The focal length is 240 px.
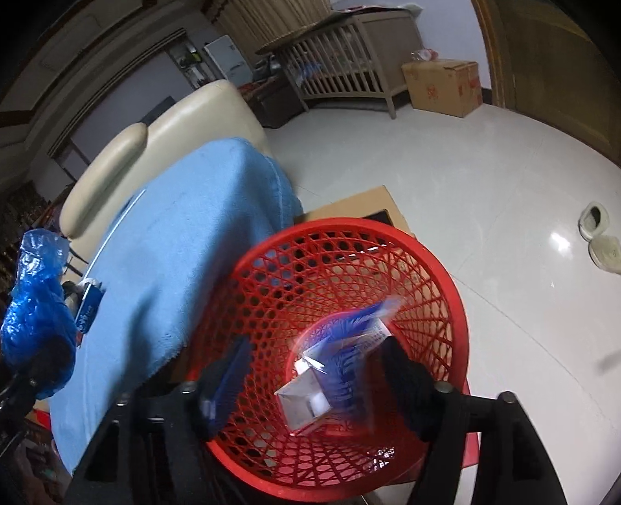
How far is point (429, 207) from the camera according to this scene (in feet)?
2.990

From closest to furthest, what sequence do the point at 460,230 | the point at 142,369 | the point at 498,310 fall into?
the point at 142,369
the point at 498,310
the point at 460,230

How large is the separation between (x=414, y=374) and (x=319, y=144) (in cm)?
181.9

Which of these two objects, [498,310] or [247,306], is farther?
[498,310]

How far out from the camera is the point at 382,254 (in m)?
0.217

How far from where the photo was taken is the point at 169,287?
205 millimetres

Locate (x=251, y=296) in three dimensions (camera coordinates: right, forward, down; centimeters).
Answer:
(-6.6, 26.1, 4.9)

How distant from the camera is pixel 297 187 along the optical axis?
4.652ft

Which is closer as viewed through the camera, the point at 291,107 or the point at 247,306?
the point at 247,306

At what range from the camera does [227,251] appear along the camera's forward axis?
0.234 metres

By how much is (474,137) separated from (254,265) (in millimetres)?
1489

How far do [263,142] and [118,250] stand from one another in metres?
0.728

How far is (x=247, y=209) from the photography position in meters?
0.268

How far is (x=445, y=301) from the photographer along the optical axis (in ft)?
0.475

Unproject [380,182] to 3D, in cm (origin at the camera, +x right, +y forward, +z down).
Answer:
(34.4, 113.5, -35.3)

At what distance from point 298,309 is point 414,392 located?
23.8 cm

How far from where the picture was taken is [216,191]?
0.955 ft
